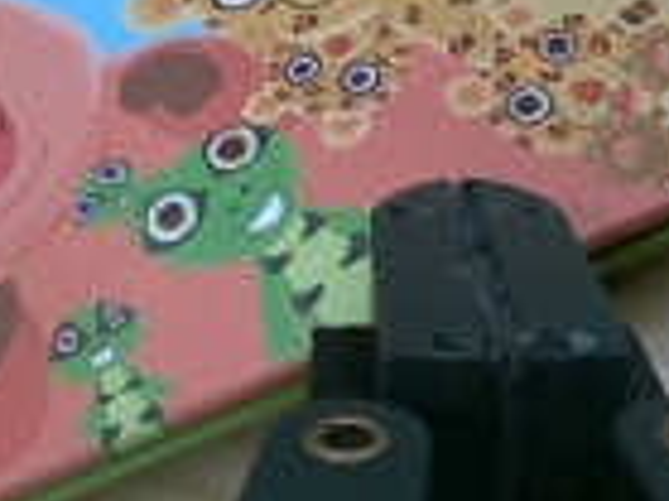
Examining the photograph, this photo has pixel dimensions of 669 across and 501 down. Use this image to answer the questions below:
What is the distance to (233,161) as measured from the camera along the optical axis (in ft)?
0.380

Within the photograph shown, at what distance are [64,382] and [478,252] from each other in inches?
1.68

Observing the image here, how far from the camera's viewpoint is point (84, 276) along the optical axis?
0.109 meters

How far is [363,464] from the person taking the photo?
66 millimetres

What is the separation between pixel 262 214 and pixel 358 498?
0.050m

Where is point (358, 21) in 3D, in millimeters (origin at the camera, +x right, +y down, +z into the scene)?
(3, -28, 126)

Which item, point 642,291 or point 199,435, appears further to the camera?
point 642,291

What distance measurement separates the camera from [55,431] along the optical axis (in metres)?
0.100

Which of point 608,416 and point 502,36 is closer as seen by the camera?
point 608,416

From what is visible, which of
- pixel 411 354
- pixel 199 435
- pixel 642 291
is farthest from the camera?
pixel 642 291

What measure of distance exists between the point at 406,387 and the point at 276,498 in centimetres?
1.4

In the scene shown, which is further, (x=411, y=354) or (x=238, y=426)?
(x=238, y=426)

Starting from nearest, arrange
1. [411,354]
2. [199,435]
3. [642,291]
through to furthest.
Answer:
[411,354]
[199,435]
[642,291]

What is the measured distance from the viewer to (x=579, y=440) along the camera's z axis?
0.074 m

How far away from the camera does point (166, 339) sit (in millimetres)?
102

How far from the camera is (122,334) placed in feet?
0.341

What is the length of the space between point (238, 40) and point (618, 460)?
79 millimetres

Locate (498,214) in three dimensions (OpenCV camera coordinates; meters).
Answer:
(0.014, -0.003, 0.091)

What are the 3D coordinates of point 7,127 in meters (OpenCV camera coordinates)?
(-0.040, -0.015, 0.128)

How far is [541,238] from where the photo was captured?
88 mm

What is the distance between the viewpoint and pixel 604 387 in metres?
0.073
